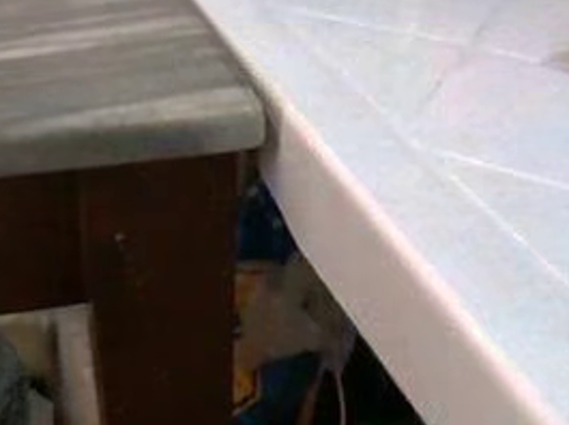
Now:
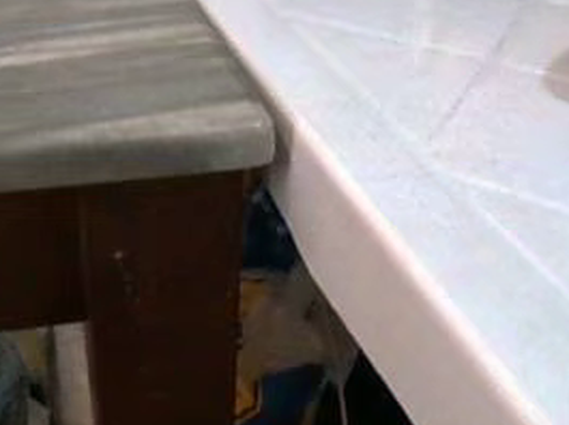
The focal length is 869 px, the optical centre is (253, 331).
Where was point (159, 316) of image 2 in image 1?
[159, 296]
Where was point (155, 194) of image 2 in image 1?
[153, 177]
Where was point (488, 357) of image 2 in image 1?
[462, 311]
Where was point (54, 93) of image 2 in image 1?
[55, 83]
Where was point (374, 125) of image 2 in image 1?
[359, 108]
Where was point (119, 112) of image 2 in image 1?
[117, 100]
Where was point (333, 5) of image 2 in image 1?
out of view
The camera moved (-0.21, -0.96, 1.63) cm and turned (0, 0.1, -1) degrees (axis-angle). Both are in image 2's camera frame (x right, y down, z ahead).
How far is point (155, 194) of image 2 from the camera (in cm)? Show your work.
Same point in image 1: (153, 177)
Lens distortion: small
With the camera's turn undone = (153, 177) rotated by (0, -0.1, 1) degrees = (154, 175)
Shift in y = 175 − 194 = -19 px
Pixels from centre = 175 − 331 = -156 px
Depth = (focal length × move down − pixels from centre × move ahead) ÷ shift = (869 × (-0.96) − (-156) × 1.63) ÷ (-19) = (-834.24 − (-254.28)) ÷ (-19) = -579.96 ÷ (-19) = 30.5 cm
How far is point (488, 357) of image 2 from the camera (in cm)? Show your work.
Same point in image 1: (462, 311)
Lens distortion: small
With the camera's turn undone = (462, 311) rotated by (0, -0.1, 1) degrees = (461, 315)
Shift in y = 315 − 357 = -42 px
Pixels from centre = 315 − 331 = -16 px
Depth = (focal length × move down − pixels from centre × move ahead) ÷ shift = (869 × (-0.96) − (-16) × 1.63) ÷ (-42) = (-834.24 − (-26.08)) ÷ (-42) = -808.16 ÷ (-42) = 19.2 cm
